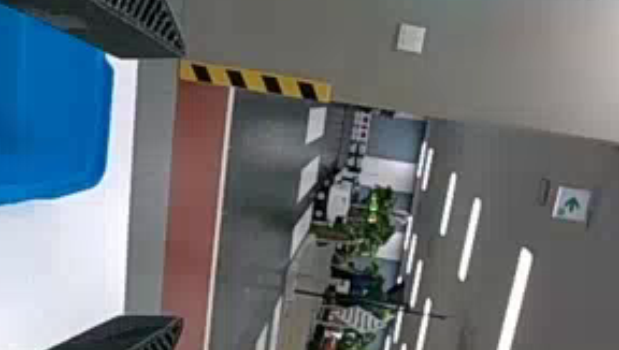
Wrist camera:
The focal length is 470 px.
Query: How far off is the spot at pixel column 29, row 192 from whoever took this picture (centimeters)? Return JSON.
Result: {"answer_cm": 39.6}
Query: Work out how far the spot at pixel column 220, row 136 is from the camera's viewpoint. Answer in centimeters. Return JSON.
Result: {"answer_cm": 351.5}
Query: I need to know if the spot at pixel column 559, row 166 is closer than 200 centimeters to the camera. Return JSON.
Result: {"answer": false}
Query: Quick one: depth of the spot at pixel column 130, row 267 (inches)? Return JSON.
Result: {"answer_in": 91.6}
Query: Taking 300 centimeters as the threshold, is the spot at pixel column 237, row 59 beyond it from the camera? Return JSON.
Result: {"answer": false}
